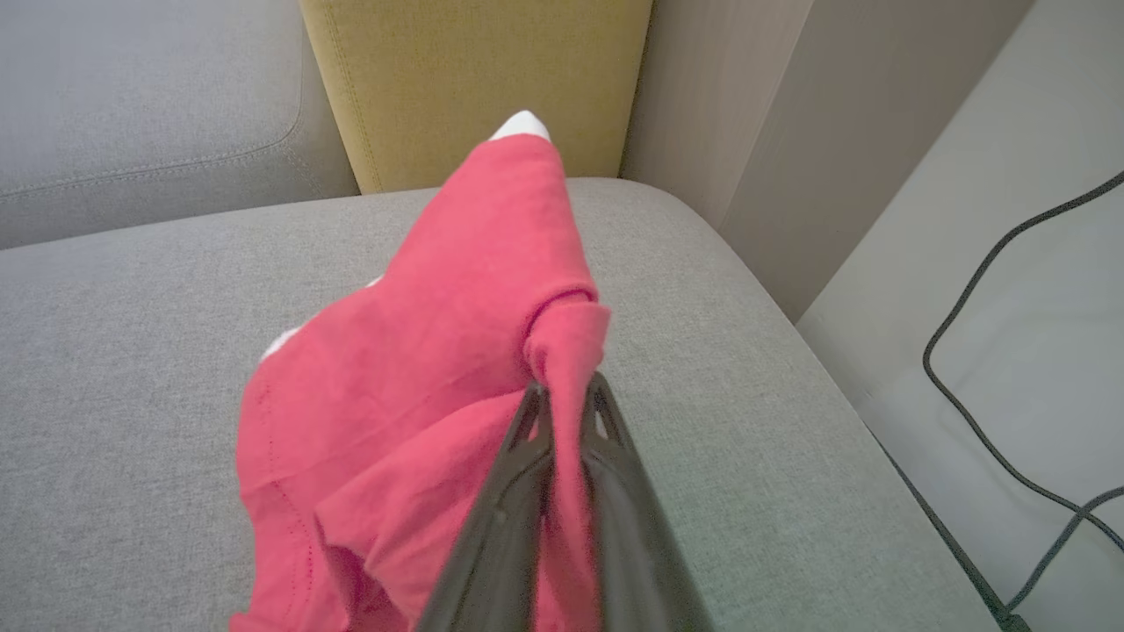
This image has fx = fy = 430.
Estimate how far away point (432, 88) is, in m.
0.38
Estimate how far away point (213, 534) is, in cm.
17.4
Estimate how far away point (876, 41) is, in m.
0.32
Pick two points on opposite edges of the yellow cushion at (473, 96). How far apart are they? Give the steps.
Real span ≈ 29.9 cm
Edge pixels: (328, 96), (632, 96)
Span in pixels = 632 - 328 = 304 px
